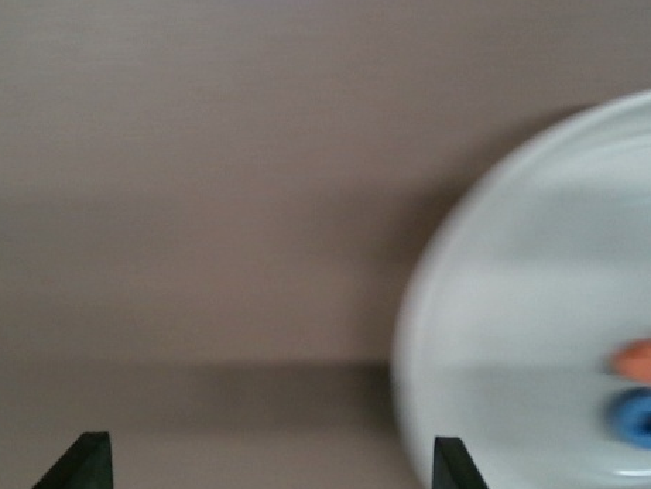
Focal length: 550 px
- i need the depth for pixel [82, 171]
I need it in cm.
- 22 cm
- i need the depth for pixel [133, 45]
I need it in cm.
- 21 cm
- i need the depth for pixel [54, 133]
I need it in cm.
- 22 cm
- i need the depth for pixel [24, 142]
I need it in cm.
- 22 cm
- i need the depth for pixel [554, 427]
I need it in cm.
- 23 cm
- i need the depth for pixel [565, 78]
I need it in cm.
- 20 cm
